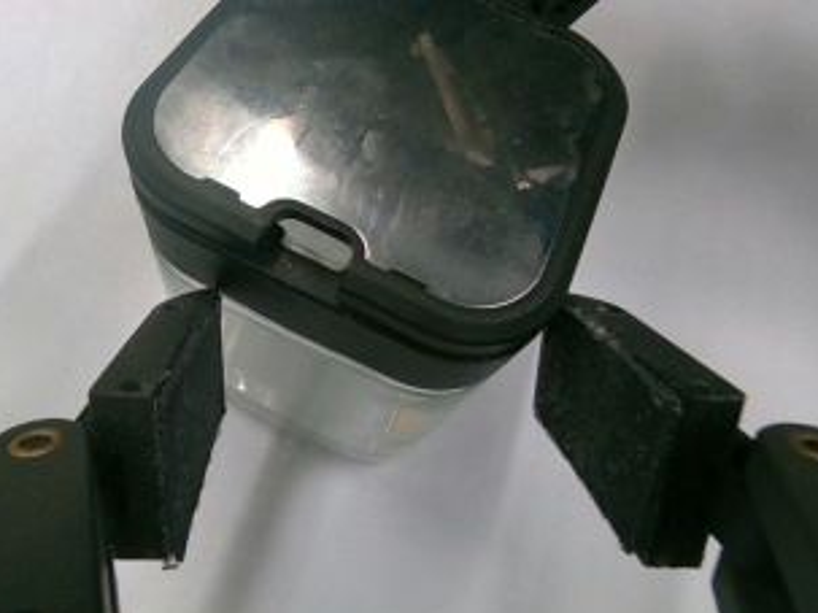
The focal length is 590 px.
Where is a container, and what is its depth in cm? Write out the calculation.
Location: (368, 141)
Edge pixels: (124, 131), (567, 278)
Size in pixels = √((567 - 124)² + (278 - 131)²) = 467 px
Actual size ≈ 7.7 cm
Distance from the camera = focal length · actual size / size in pixels = 590 · 7.7 / 467 = 9.7 cm
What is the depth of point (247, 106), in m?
0.10
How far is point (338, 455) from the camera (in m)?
0.16
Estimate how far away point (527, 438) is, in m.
0.17
